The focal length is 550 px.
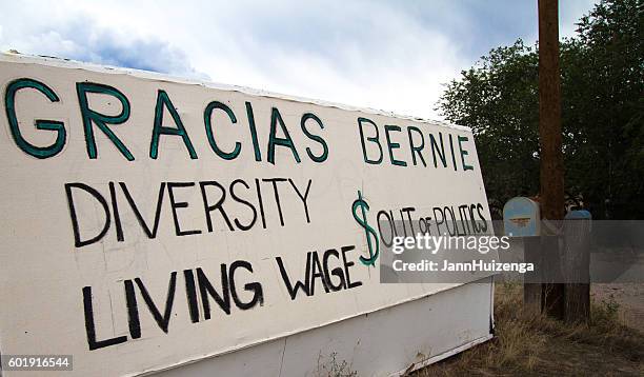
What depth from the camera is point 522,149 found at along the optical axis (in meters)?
21.4

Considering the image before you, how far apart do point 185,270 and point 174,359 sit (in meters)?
0.50

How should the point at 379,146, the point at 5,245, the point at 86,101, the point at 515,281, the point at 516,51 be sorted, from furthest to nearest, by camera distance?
the point at 516,51 > the point at 515,281 > the point at 379,146 > the point at 86,101 > the point at 5,245

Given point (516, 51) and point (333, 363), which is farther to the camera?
point (516, 51)

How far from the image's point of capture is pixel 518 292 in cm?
908

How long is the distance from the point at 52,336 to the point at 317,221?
6.67ft

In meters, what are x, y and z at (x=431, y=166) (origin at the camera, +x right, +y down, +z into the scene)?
(1.14, -0.22, 5.68)

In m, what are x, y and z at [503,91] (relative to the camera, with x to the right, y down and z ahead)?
(8.01, -4.29, 24.09)

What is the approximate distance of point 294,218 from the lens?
3.98 meters

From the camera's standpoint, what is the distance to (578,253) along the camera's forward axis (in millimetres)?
7578

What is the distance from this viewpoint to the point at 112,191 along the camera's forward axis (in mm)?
3004

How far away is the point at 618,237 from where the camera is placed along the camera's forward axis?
61.4ft

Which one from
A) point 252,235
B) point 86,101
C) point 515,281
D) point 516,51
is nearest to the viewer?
point 86,101

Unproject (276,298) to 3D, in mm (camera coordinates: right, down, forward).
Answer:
(-309, 742, 3684)

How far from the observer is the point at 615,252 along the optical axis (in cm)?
1769

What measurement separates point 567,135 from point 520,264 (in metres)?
12.6

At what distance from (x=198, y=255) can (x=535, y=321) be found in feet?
18.6

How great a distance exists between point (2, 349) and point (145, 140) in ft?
4.32

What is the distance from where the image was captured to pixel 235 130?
3.76 meters

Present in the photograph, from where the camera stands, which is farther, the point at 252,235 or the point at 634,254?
the point at 634,254

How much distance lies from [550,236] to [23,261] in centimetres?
685

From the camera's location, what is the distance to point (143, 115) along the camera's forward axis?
3.26 m
